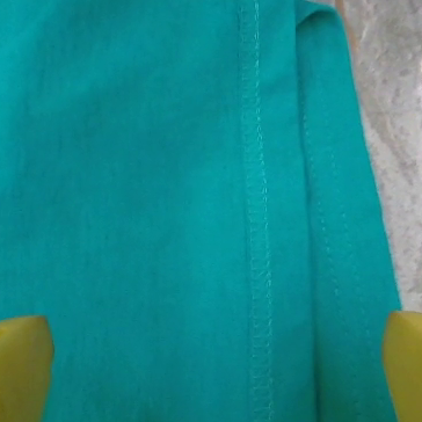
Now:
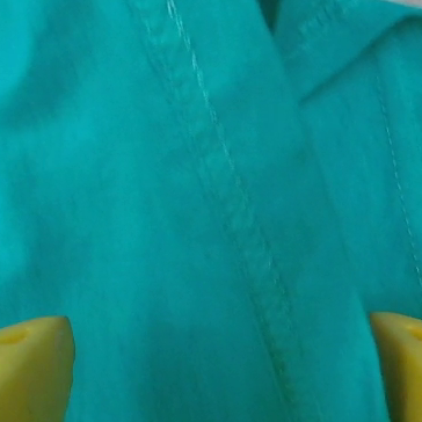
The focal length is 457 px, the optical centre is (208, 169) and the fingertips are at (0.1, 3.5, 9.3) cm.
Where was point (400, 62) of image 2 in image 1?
[312, 44]
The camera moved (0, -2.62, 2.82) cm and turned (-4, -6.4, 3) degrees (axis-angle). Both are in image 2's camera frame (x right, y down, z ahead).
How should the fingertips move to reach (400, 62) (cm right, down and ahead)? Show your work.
Match in image 1: (312, 44)
Lens distortion: small
Without the rotation = (312, 44) rotated by (4, 6.4, -3) degrees = (362, -3)
Disparity in y = -3 − 62 = -65 px
Pixels from centre = -3 − 169 = -172 px
Depth = (focal length × move down − pixels from centre × move ahead) / disparity = (457 × (-2.62) − (-172) × 2.82) / (-65) = (-1197.34 − (-485.04)) / (-65) = -712.3 / (-65) = 11.0 cm
Right of the camera = (x − centre x) × depth / focal length = (400 − 208) × 11.0 / 457 = 4.6 cm
Down from the camera = (y − centre y) × depth / focal length = (62 − 169) × 11.0 / 457 = -2.6 cm
From the fingertips = (right, down, depth) − fingertips = (4.6, -2.6, 11.0) − (0.1, 3.5, 9.3) = (4.5, -6.1, 1.7) cm
If I closed now, would that point be between the fingertips? no
